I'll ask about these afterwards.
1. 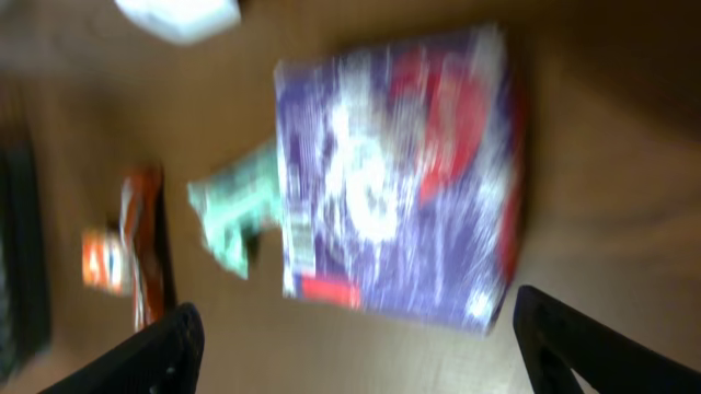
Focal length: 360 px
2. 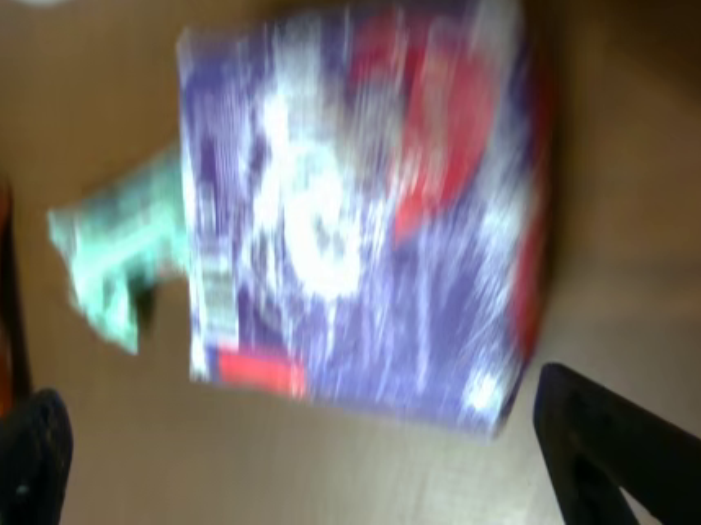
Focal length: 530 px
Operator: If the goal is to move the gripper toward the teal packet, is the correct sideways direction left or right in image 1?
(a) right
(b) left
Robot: b
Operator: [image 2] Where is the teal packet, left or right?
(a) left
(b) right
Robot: a
